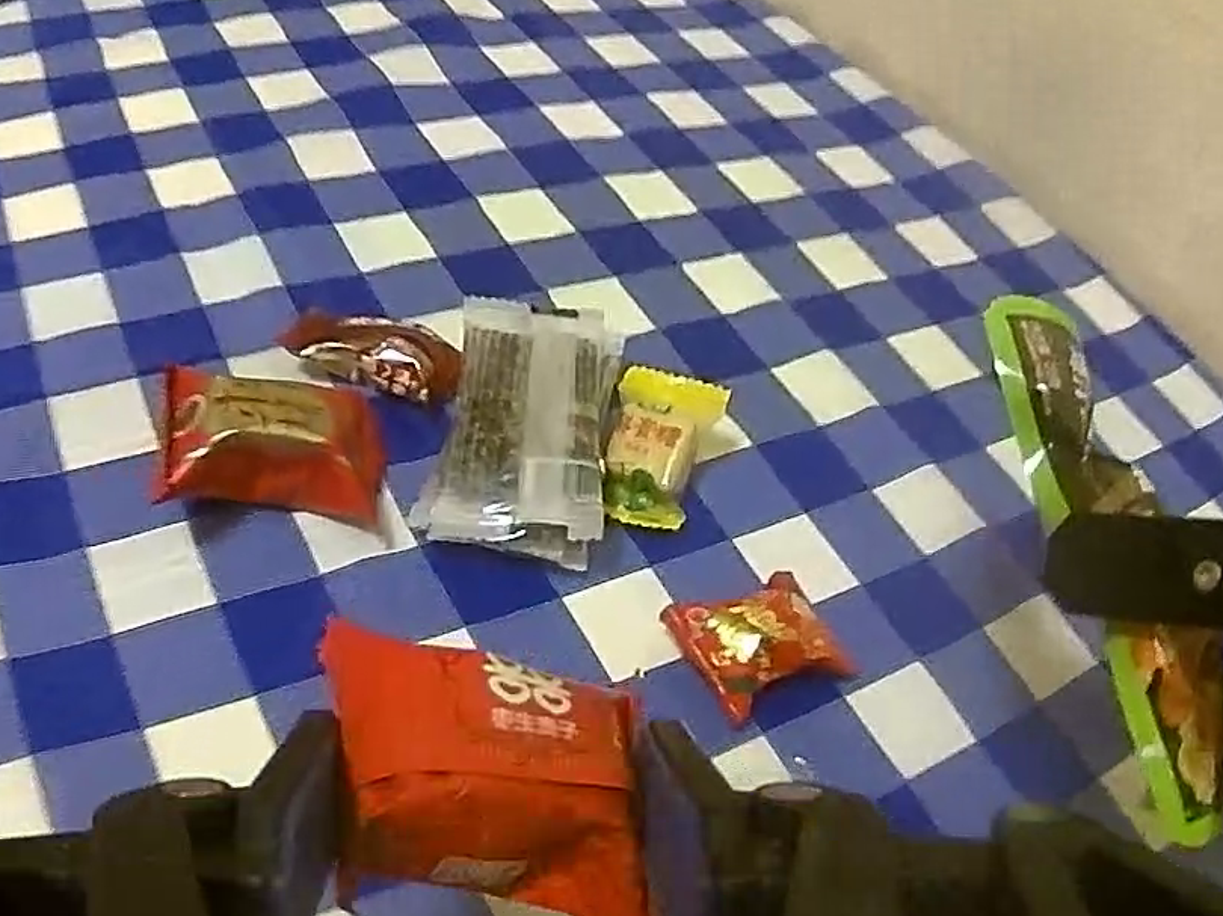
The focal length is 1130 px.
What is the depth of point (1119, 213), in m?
0.43
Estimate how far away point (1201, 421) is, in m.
0.39
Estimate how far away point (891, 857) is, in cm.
8.7
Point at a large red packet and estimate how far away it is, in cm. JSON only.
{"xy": [489, 768], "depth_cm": 14.1}
